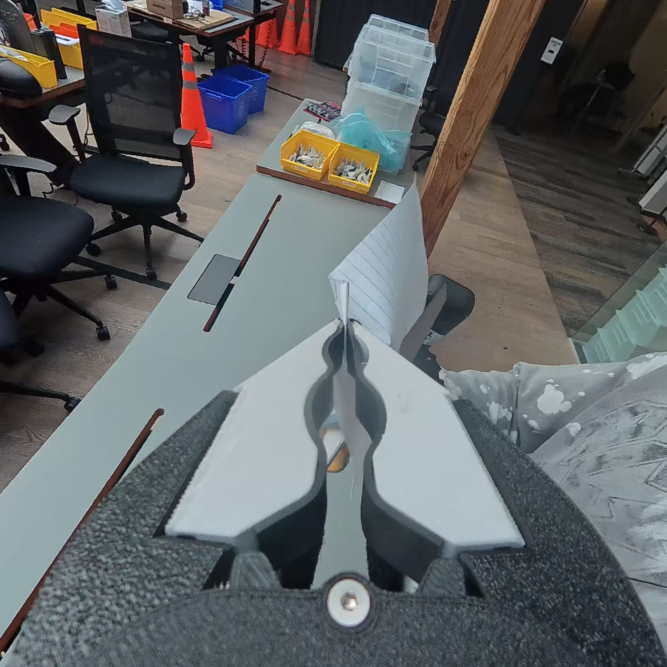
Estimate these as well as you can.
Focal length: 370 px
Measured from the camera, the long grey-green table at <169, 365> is 38.1 inches away.
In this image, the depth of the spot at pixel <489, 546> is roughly 2.3 inches.
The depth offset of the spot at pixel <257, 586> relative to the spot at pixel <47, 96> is -75.4 inches.
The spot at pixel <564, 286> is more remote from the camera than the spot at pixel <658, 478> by 112.3 inches.
